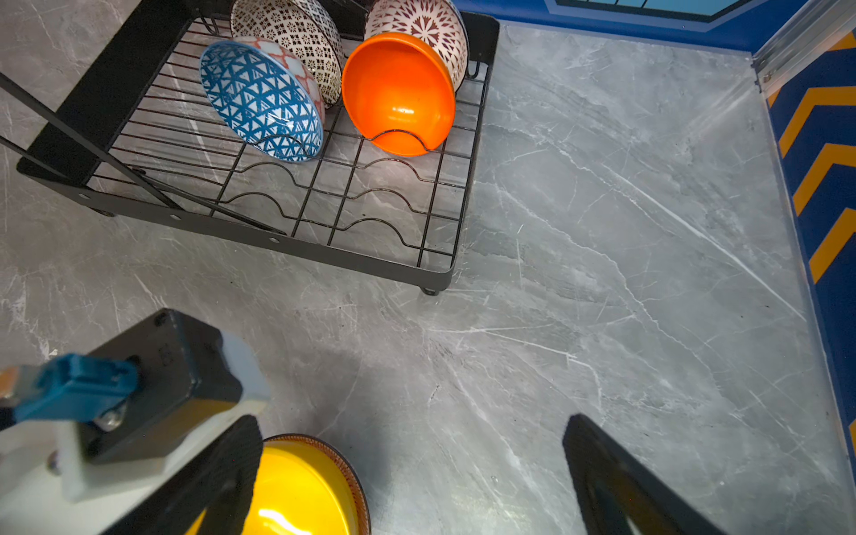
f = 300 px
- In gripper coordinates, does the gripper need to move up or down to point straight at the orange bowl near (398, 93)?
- Up
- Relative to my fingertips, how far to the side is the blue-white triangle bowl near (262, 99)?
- 16.8 centimeters to the left
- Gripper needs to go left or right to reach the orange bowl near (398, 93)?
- Left
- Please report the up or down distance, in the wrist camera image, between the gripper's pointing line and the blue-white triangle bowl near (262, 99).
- 8.9 centimeters up
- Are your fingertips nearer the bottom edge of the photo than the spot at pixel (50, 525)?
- No
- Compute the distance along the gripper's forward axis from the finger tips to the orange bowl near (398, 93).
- 30.1 centimeters
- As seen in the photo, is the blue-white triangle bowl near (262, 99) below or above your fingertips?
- Above
